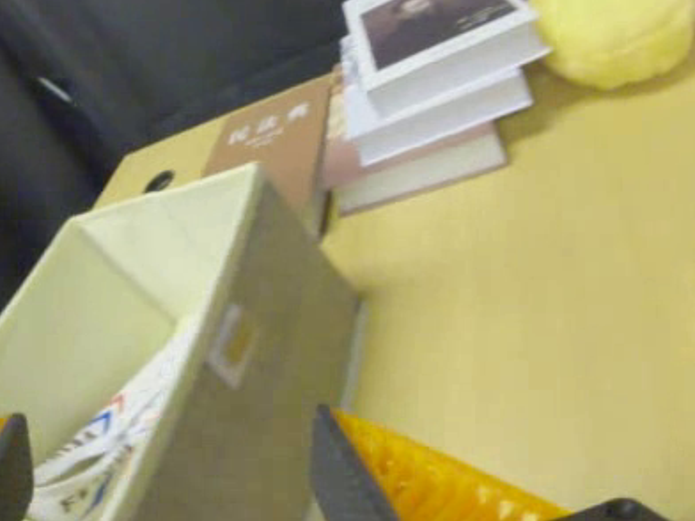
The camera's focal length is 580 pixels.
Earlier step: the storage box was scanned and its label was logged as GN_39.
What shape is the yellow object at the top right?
It looks rounded, like a ball.
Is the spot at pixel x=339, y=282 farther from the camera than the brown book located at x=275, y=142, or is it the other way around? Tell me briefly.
The brown book located at x=275, y=142 sits farther back.
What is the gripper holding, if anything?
Nothing that can be seen.
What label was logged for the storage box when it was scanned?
The storage box's label was logged as GN_39.
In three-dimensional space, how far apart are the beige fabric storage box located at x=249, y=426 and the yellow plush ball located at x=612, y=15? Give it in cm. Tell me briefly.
Close to 47.9 centimeters.
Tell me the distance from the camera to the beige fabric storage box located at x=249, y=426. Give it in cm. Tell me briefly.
That's 29.4 centimeters.
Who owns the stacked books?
Can't tell from the photo.
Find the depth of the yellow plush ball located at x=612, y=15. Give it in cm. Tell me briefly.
44.7 centimeters, roughly.
